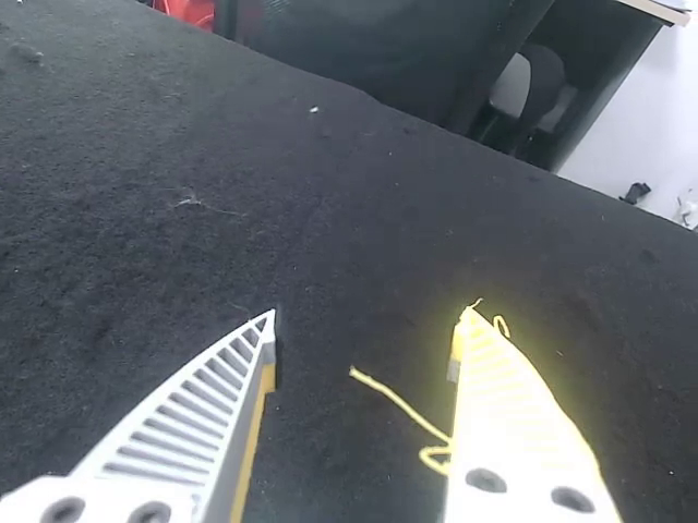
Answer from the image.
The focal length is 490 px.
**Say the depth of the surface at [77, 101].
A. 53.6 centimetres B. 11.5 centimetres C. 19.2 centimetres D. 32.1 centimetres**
D

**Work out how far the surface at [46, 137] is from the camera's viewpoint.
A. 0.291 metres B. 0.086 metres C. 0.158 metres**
A

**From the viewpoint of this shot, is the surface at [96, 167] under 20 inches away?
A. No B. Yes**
B

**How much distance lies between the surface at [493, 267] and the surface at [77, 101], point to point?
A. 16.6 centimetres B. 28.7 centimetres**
B

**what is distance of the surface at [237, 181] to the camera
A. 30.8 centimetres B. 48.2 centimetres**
A

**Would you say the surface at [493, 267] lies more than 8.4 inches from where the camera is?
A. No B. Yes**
B

